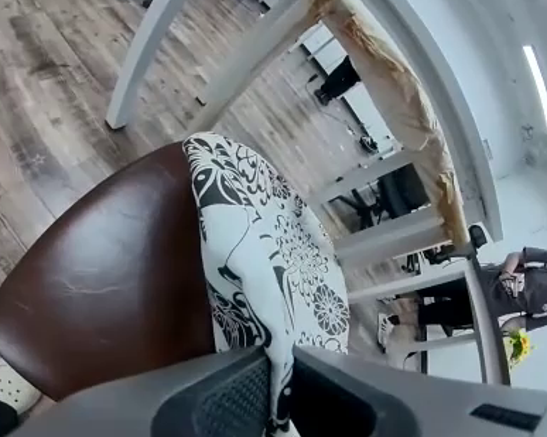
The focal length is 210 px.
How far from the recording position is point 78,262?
0.136 metres

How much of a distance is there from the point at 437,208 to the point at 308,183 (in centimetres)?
122.0

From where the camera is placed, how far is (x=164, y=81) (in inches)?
34.34

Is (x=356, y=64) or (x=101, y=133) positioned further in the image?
(x=101, y=133)

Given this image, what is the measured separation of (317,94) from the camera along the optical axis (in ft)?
8.708

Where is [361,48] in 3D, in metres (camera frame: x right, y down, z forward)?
(0.090, -0.181, 0.189)

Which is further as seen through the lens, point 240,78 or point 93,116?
point 93,116

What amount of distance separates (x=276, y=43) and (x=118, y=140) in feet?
2.244

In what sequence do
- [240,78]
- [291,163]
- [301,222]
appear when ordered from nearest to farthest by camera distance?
[240,78]
[301,222]
[291,163]

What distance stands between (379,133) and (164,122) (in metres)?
4.250

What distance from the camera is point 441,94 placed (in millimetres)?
266

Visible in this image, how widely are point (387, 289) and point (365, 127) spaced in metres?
3.913

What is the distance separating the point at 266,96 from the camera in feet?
5.139

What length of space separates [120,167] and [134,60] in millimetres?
323

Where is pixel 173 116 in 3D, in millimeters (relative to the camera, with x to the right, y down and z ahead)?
(-422, -439, 835)

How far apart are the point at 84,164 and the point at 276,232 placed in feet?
2.106

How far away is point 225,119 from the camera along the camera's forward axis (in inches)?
43.04

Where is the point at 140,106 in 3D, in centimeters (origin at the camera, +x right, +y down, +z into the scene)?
(-51.8, -45.1, 73.3)

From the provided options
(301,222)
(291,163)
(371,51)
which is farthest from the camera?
(291,163)

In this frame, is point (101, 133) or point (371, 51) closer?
point (371, 51)

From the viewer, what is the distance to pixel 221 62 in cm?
128.9

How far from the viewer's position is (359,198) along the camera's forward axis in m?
1.751

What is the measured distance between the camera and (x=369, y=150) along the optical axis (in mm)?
3406
